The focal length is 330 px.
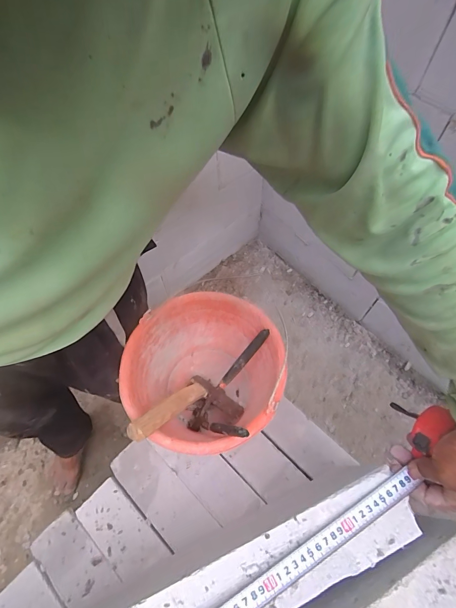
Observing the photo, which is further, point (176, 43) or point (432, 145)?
point (432, 145)

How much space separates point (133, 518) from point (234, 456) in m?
0.18

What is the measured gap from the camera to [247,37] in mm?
191

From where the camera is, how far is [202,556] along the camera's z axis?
0.50 meters

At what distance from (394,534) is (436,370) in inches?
7.27

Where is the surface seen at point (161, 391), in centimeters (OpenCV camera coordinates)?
(-11.9, 15.7, 59.2)

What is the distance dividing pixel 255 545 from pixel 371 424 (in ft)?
2.96

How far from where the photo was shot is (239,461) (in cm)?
56.5

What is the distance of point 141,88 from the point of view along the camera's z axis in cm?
19.7

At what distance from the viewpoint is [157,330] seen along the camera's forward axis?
543mm

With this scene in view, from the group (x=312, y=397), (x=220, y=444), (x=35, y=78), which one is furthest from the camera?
(x=312, y=397)

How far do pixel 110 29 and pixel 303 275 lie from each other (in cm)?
125.1

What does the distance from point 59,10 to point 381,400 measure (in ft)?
4.06

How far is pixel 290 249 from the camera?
51.16 inches

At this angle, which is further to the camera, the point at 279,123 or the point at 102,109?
the point at 279,123

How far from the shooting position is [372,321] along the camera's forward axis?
1.21 m

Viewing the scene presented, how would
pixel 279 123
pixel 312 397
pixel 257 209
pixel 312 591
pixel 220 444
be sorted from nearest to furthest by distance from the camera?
pixel 279 123 → pixel 312 591 → pixel 220 444 → pixel 312 397 → pixel 257 209

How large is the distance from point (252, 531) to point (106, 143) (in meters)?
0.56

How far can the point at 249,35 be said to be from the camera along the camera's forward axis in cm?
19.0

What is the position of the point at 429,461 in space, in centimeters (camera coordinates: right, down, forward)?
(21.2, 16.6, 34.8)

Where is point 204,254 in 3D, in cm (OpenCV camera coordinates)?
(-9.5, -19.8, 131.6)

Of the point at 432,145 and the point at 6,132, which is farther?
the point at 432,145

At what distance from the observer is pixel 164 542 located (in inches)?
20.24
